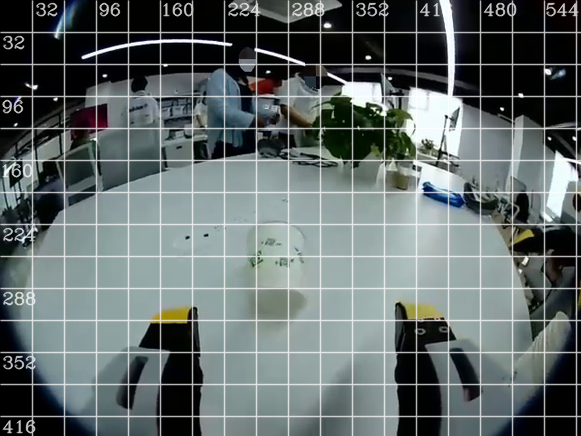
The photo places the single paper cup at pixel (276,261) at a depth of 17.5cm.
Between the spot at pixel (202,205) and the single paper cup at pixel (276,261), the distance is 29.8cm.
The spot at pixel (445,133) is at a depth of 197.0cm.
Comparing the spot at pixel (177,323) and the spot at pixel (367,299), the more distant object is the spot at pixel (367,299).
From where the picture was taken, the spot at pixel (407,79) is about 367.3cm away.
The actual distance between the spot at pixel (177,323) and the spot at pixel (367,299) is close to 19.8cm.
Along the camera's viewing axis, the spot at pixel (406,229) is 35.3cm out.
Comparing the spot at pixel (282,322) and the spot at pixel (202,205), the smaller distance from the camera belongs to the spot at pixel (282,322).
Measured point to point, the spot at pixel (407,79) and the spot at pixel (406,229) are 595.4cm apart.
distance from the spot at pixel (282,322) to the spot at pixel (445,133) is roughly 315.0cm
